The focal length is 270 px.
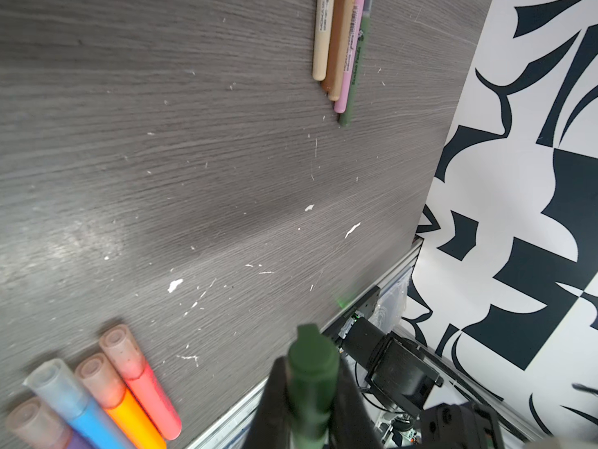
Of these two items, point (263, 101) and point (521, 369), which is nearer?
point (263, 101)

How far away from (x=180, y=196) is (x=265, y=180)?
0.220ft

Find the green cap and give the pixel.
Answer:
(312,352)

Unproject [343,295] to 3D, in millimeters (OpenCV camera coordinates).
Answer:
(71, 104, 433)

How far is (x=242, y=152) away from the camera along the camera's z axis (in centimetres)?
19.0

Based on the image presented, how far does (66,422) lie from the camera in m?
0.162

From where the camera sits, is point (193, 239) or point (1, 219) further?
point (193, 239)

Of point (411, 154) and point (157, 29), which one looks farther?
point (411, 154)

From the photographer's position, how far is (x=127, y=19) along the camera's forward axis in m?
0.119

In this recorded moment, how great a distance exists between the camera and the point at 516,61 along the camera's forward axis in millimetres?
462

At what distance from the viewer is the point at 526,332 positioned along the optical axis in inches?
22.26

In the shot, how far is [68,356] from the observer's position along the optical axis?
0.160 metres

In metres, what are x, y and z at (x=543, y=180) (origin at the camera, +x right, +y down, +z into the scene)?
(0.438, -0.074, 0.479)

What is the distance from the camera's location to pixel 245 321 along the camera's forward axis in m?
0.269

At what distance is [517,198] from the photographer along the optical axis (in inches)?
20.22

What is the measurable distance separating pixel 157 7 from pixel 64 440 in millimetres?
225

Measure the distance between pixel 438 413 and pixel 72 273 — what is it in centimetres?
21.9

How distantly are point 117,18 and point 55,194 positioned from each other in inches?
3.04
